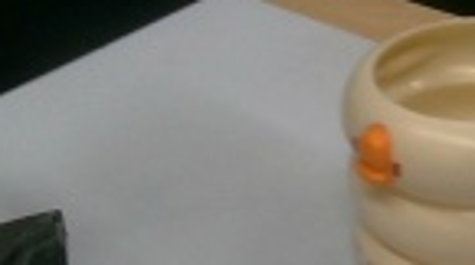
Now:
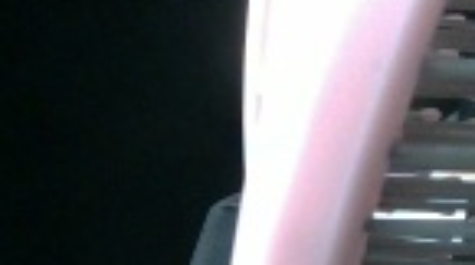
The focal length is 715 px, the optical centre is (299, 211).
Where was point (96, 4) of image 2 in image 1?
out of view
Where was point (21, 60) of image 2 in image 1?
out of view
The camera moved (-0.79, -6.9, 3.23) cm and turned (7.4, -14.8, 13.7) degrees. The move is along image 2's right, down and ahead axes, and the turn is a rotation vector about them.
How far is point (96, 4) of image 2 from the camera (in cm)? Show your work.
In image 1: out of view, so can't triangulate
Estimated depth ~ 108.8 cm
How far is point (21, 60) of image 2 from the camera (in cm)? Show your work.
In image 1: out of view, so can't triangulate
Estimated depth ~ 105.1 cm
